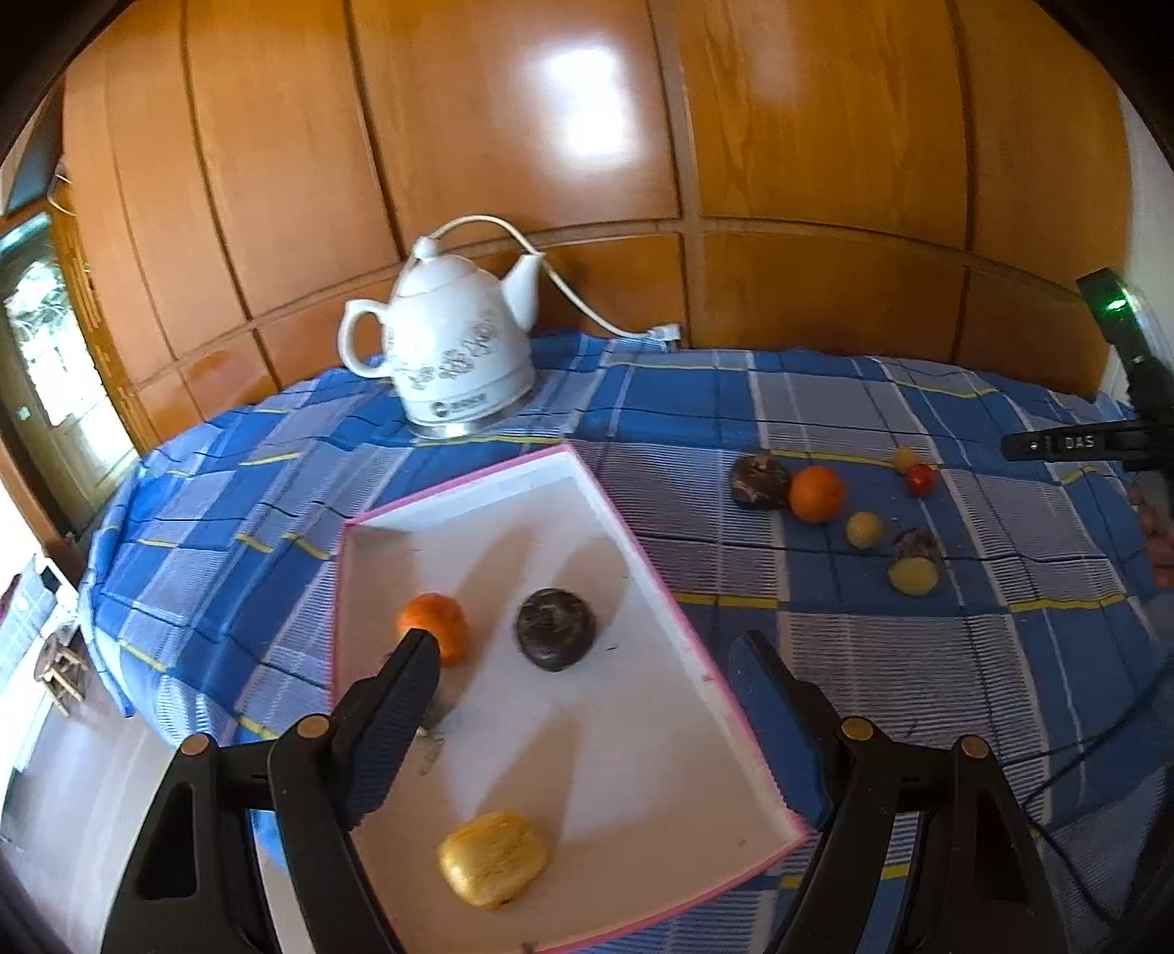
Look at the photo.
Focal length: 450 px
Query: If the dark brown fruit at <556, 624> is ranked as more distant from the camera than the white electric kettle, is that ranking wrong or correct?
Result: wrong
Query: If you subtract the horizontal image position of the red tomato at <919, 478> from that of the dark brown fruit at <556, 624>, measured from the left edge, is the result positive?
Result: no
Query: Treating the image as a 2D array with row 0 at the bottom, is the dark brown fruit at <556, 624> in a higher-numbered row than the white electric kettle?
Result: no
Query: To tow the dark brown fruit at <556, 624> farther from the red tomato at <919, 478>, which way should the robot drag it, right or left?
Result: left
